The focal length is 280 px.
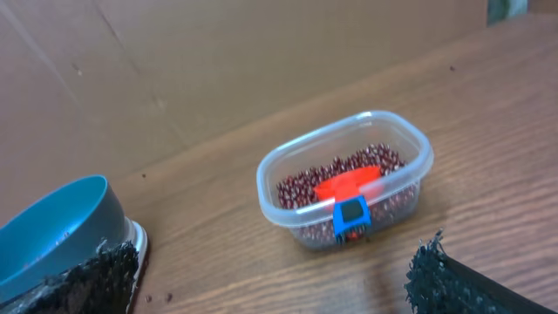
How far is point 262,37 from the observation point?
52.3cm

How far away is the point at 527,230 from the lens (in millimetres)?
223

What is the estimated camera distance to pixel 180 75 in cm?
54.2

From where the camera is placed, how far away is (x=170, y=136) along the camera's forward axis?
604mm

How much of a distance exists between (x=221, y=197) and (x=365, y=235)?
22.5cm

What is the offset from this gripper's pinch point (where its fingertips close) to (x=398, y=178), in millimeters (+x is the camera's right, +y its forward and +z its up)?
(97, 129, 17)

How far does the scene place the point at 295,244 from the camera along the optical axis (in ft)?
0.982

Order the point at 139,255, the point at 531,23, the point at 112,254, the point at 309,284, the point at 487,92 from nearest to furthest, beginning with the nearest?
1. the point at 112,254
2. the point at 309,284
3. the point at 139,255
4. the point at 487,92
5. the point at 531,23

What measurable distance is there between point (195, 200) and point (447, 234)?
33.9cm

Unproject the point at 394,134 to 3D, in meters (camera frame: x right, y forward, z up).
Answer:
(0.122, 0.292, 0.021)

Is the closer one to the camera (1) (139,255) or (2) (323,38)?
(1) (139,255)

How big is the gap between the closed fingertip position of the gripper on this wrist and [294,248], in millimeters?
212

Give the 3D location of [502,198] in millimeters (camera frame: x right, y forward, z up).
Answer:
(204, 253, -39)

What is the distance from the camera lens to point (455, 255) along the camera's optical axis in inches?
9.01

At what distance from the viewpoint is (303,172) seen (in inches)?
12.86

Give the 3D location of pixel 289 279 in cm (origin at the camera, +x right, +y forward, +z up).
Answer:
(1.2, 26.9, -11.8)

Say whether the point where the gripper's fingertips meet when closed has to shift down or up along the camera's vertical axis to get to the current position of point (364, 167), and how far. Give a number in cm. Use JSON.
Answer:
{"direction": "up", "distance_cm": 2.2}

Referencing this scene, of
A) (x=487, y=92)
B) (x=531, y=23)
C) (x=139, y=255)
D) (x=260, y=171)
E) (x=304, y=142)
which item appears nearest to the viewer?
(x=260, y=171)

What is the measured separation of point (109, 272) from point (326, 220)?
0.582ft

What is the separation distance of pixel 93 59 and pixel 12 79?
15.4 cm

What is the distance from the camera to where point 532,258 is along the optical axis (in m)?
0.207

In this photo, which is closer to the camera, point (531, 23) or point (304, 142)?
point (304, 142)

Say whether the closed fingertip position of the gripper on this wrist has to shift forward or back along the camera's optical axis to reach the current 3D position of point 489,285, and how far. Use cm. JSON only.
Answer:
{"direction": "back", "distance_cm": 2.8}

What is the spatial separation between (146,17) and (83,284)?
0.529 meters

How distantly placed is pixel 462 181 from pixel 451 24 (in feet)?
1.352

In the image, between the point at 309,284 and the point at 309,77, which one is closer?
the point at 309,284

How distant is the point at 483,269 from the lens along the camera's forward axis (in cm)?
21.2
